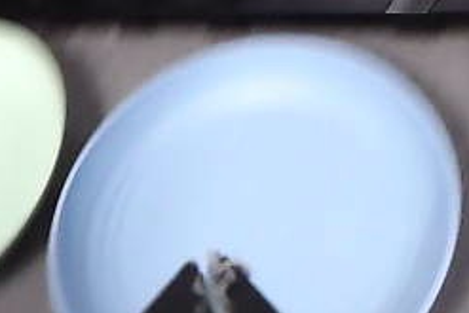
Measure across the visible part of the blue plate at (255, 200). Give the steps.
Actual size: about 20.5 cm
Edges: (62, 194), (460, 219)
Size in the image = sqrt((460 - 62)^2 + (219 - 194)^2) = 399 px
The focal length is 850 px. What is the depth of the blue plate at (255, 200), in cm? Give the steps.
Distance from the camera = focal length * actual size / size in the image = 850 * 20.5 / 399 = 43.7 cm
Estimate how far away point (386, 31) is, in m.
0.458
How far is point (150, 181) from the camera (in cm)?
46.0
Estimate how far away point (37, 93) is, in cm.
50.1
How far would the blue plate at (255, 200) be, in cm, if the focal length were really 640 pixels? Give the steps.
Distance from the camera = focal length * actual size / size in the image = 640 * 20.5 / 399 = 32.9 cm
